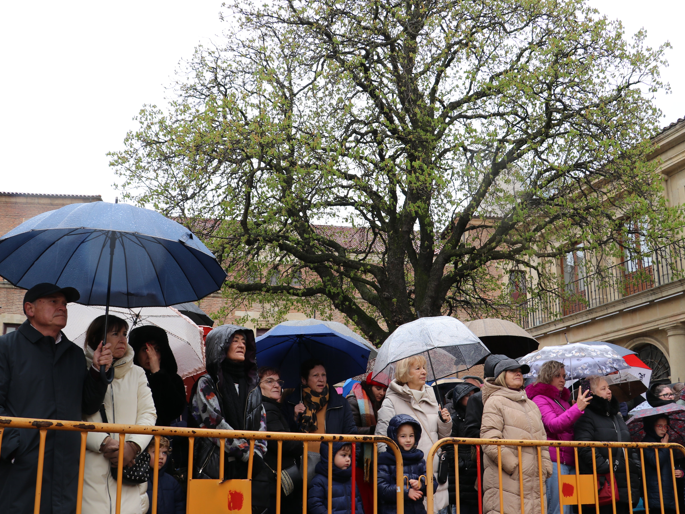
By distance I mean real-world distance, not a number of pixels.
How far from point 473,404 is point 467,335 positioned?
2.18 feet

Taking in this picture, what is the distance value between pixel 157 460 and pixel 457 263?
38.8 feet

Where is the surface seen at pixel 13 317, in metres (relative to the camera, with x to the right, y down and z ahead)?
(-14.57, 2.66, 28.39)

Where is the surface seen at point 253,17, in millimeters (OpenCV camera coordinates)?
(-1964, -5292, 14279)

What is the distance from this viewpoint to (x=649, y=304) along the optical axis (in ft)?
65.1

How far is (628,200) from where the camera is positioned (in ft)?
41.9

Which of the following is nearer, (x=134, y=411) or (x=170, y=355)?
(x=134, y=411)

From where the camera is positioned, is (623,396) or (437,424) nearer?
(437,424)

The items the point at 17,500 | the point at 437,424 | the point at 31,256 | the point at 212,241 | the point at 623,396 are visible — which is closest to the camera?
the point at 17,500

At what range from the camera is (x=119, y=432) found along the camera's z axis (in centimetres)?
351

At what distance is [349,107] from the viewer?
13.3 m

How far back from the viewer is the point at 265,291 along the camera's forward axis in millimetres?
14690

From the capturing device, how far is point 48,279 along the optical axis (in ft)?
16.3

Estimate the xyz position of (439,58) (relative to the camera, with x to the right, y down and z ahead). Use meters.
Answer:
(2.07, -4.21, 13.75)

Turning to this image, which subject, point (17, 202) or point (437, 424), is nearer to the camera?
point (437, 424)

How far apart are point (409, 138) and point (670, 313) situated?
10981mm

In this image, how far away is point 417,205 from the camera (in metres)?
12.5

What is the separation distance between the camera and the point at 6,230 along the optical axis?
3085 centimetres

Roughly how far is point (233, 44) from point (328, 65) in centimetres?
248

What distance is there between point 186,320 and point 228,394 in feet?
10.4

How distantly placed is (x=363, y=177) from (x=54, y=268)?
29.6 ft

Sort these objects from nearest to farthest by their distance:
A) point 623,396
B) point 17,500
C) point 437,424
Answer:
point 17,500
point 437,424
point 623,396

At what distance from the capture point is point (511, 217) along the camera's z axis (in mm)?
12870
